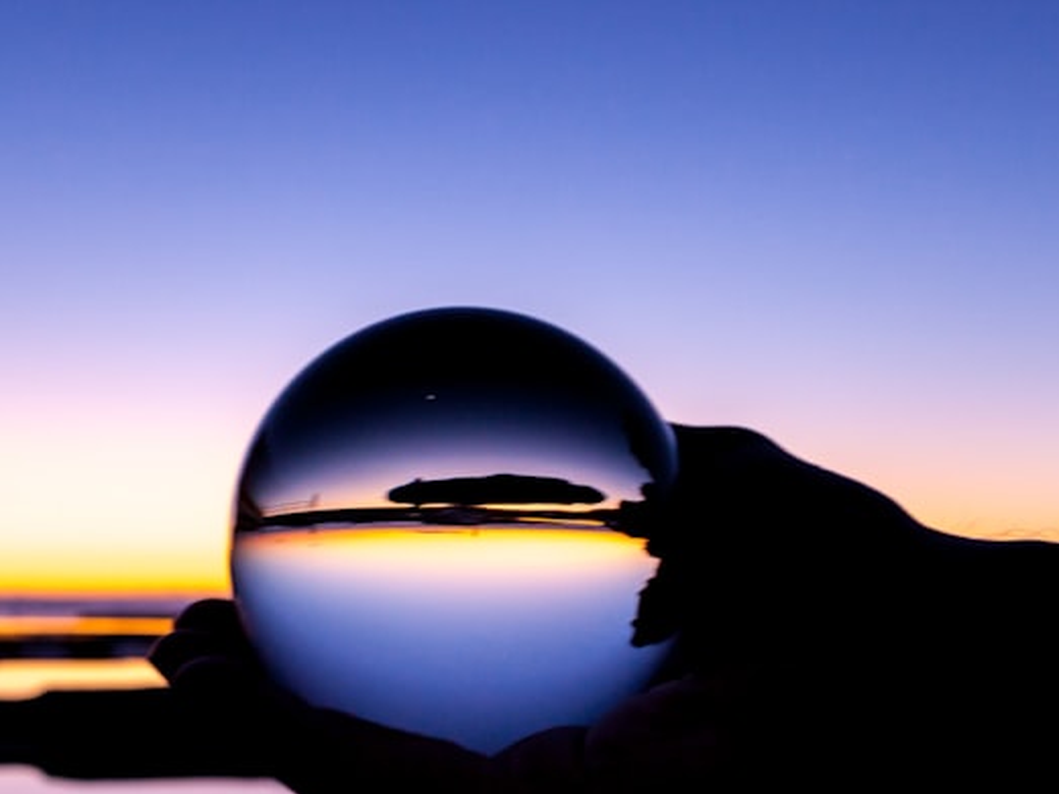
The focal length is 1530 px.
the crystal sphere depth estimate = 27.2 cm
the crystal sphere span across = 7.9 cm
